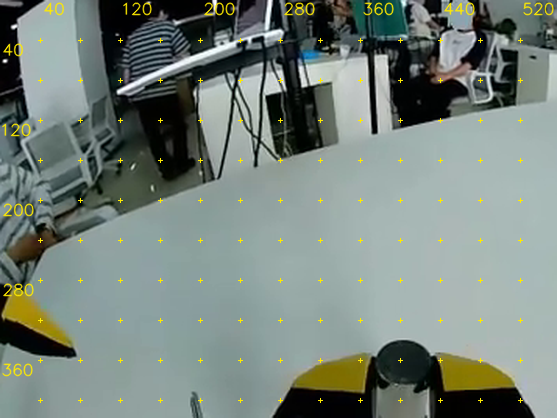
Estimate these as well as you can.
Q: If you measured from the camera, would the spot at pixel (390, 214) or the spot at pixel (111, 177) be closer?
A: spot at pixel (390, 214)
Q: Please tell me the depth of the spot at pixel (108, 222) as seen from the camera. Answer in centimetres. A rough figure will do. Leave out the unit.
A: 42
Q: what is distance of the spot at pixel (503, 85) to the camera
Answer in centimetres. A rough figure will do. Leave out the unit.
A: 264
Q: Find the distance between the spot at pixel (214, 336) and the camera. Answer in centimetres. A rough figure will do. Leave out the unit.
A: 21
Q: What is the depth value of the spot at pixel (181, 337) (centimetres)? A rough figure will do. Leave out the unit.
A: 22
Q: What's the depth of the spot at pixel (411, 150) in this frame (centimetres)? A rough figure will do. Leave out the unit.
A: 41
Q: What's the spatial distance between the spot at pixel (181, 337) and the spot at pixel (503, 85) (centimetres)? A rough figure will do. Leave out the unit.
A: 362
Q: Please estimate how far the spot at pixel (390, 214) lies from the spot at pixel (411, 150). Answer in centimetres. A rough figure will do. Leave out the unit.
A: 16
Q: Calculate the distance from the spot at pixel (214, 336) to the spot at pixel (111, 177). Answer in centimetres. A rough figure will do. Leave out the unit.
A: 371
